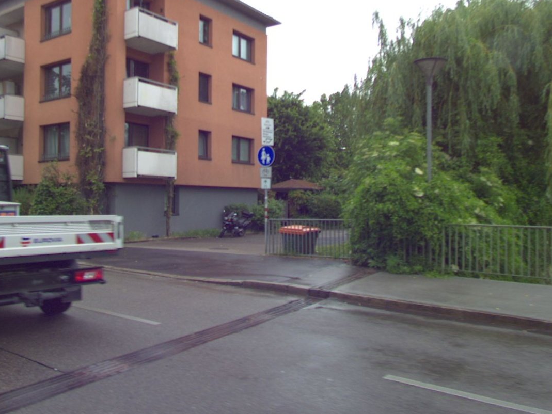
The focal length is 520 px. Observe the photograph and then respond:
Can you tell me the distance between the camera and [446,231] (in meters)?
10.6

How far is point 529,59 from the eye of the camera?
13.6 m

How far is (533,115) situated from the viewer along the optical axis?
47.1ft

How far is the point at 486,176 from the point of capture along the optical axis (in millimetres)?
12397

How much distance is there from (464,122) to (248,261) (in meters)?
6.40

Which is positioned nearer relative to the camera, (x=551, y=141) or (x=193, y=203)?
(x=551, y=141)

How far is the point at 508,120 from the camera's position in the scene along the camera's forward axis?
13921 millimetres

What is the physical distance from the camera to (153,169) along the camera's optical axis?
20.8 meters

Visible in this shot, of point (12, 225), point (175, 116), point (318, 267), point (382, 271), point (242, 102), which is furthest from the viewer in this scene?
point (242, 102)

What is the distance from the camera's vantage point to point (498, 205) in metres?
13.2

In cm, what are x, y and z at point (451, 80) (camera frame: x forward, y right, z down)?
(1384, 450, -320)

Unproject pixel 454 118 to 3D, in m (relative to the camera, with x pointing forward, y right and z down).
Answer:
(13.70, 4.52, -2.22)

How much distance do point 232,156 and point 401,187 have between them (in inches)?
688

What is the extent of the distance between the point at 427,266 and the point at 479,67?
536cm

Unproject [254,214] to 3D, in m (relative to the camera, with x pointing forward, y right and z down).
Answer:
(27.75, -1.18, 0.40)

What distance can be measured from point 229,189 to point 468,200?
17.3m

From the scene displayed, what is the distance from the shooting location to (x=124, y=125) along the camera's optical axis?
67.2 ft

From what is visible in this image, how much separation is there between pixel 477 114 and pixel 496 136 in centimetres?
102

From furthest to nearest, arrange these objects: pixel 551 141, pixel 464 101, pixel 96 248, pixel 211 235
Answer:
1. pixel 211 235
2. pixel 551 141
3. pixel 464 101
4. pixel 96 248

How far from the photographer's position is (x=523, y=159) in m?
14.2

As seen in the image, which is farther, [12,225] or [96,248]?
[12,225]

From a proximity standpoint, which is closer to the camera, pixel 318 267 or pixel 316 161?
pixel 318 267

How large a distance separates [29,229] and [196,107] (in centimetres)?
1827
